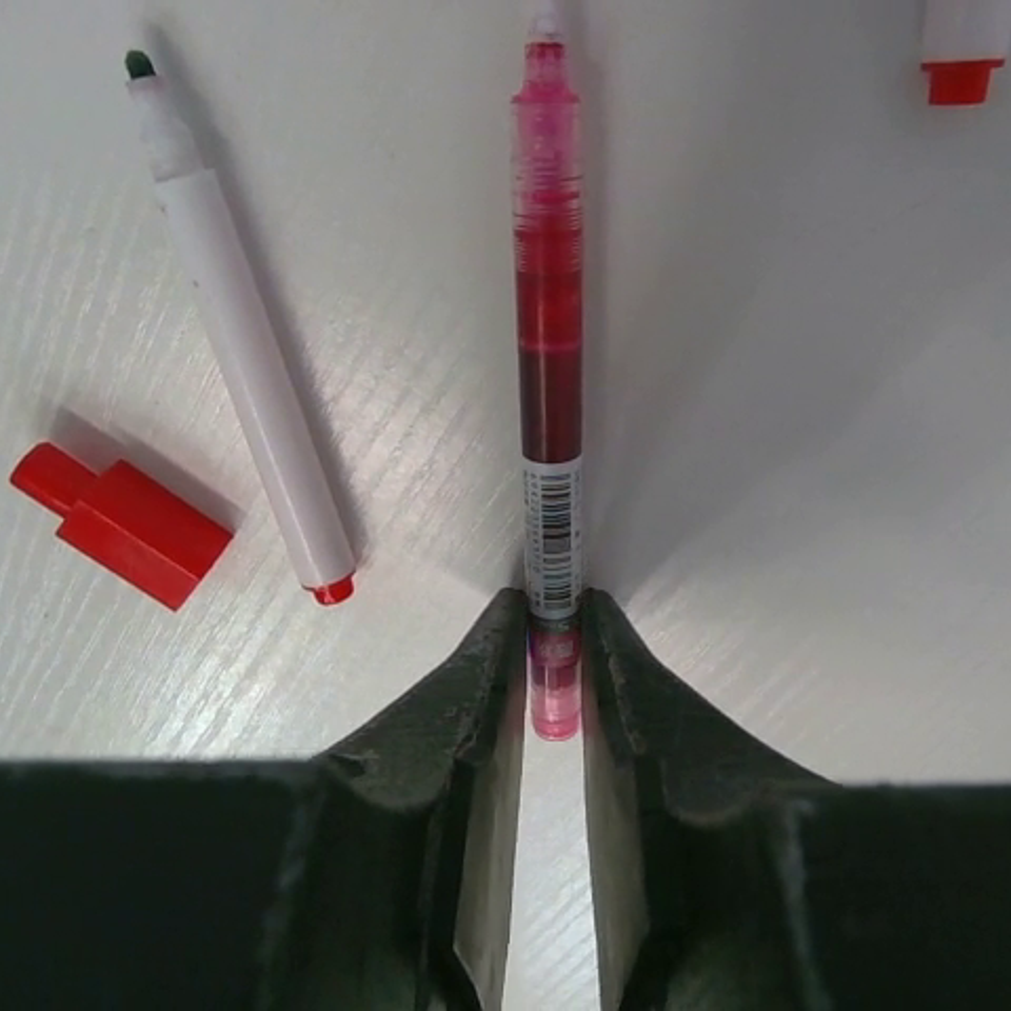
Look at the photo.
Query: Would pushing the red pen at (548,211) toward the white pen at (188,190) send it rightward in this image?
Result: No
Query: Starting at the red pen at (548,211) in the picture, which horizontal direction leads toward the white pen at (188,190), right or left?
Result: Left
